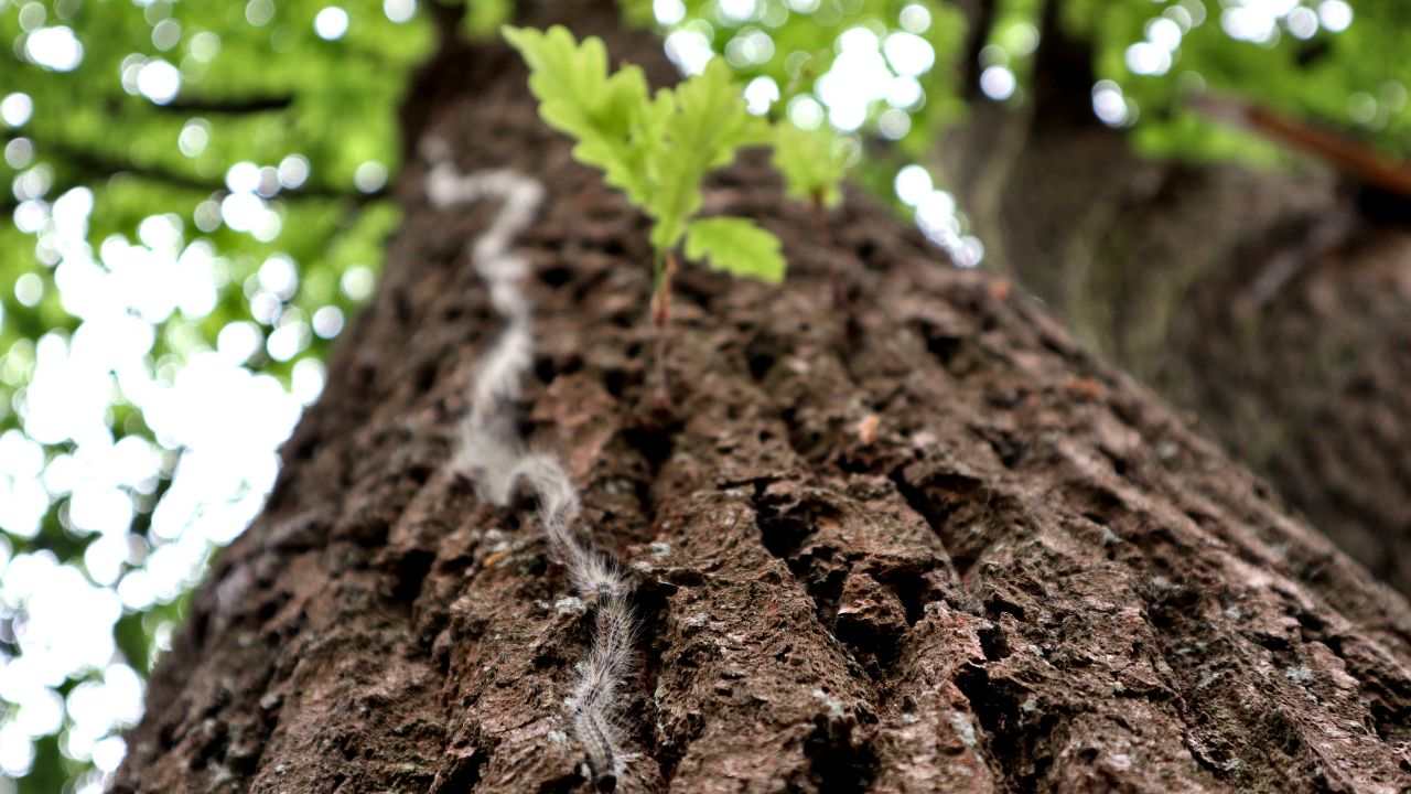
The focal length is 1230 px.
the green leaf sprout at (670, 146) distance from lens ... 11.2 inches.
